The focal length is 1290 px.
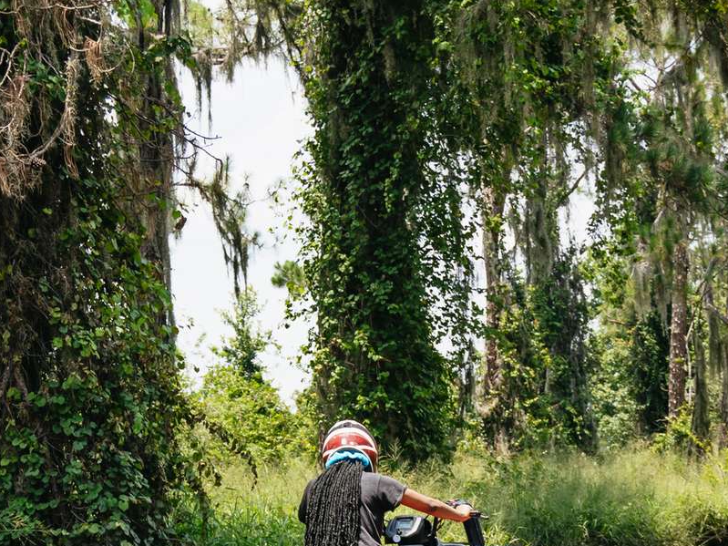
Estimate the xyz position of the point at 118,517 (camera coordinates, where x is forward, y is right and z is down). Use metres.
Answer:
(9.65, -1.76, 1.78)

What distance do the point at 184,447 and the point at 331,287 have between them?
18.0ft

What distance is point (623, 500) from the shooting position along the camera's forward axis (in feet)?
51.2

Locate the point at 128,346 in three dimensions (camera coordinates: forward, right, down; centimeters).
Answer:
(1029, -178, 58)

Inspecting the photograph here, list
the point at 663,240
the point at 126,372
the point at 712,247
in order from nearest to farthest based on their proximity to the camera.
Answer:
the point at 126,372
the point at 663,240
the point at 712,247

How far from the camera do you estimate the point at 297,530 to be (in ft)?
37.2

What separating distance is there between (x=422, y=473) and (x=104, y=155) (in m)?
7.04

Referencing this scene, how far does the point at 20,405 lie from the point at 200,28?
38.2 ft

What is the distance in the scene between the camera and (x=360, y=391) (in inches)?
670

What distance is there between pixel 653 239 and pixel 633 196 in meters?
0.60

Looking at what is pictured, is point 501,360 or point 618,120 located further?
point 501,360

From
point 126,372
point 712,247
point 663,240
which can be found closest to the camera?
point 126,372

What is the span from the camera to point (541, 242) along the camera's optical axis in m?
17.8

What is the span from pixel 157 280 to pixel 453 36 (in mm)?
6713

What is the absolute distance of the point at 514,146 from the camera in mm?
16077

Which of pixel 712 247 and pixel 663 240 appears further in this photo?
pixel 712 247

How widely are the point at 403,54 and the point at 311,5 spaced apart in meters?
1.78

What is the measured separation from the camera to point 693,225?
1668 cm

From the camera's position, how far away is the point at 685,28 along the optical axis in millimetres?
17303

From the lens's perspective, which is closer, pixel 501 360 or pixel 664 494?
pixel 664 494

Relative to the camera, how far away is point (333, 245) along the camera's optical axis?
684 inches

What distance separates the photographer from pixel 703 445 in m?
20.8

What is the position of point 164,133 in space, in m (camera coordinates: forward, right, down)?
(11.61, -1.68, -1.19)
